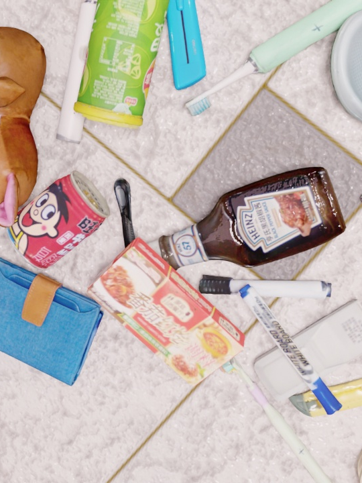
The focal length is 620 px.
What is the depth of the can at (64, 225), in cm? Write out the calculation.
Opposite edges: (19, 252), (96, 188)
Physical span parallel to the image plane ≈ 10.4 cm
Span in the image = √((96 - 19)² + (252 - 188)²) = 100 px
Depth = focal length · physical span / span in the image = 620 · 10.4 / 100 = 64.5 cm
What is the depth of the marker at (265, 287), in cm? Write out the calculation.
Opposite edges: (199, 284), (331, 291)
Physical span parallel to the image plane ≈ 13.4 cm
Span in the image = √((331 - 199)² + (291 - 284)²) = 132 px
Depth = focal length · physical span / span in the image = 620 · 13.4 / 132 = 62.9 cm
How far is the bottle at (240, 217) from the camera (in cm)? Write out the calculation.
Opposite edges: (160, 255), (336, 197)
Physical span parallel to the image plane ≈ 18.3 cm
Span in the image = √((336 - 160)² + (255 - 197)²) = 185 px
Depth = focal length · physical span / span in the image = 620 · 18.3 / 185 = 61.3 cm
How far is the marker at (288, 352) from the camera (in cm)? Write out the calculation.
Opposite edges: (243, 286), (336, 411)
Physical span parallel to the image plane ≈ 15.1 cm
Span in the image = √((336 - 243)² + (411 - 286)²) = 156 px
Depth = focal length · physical span / span in the image = 620 · 15.1 / 156 = 60.0 cm
